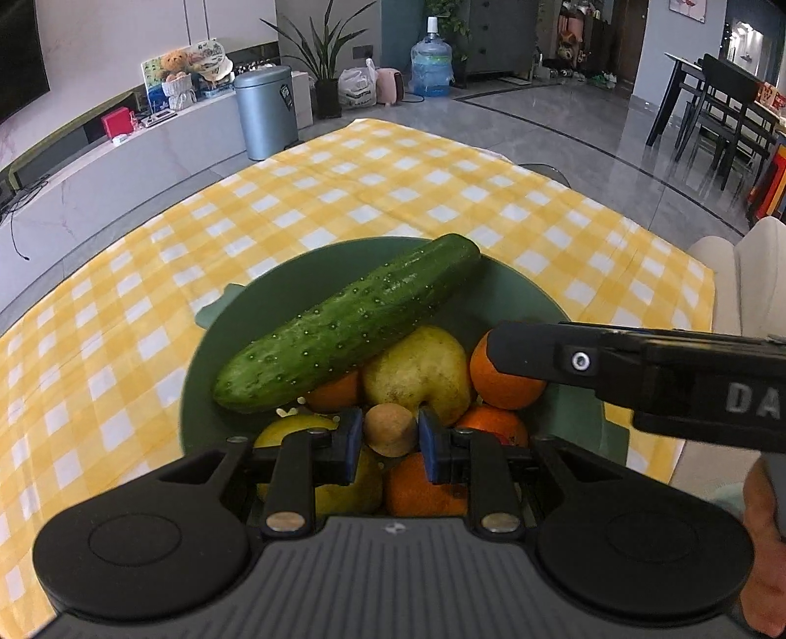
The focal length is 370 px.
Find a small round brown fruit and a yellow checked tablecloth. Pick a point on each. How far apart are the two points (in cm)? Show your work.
Small round brown fruit: at (389, 430), depth: about 13.6 cm
Yellow checked tablecloth: at (344, 196), depth: about 40.8 cm
Difference across the image: about 20.1 cm
Depth difference = 40.8 - 13.6 = 27.2 cm
Distance = sqrt(difference across the image^2 + depth difference^2) = sqrt(20.1^2 + 27.2^2) = 33.8 cm
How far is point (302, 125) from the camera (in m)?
1.640
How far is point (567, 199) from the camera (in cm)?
42.1
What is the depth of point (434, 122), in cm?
174.6
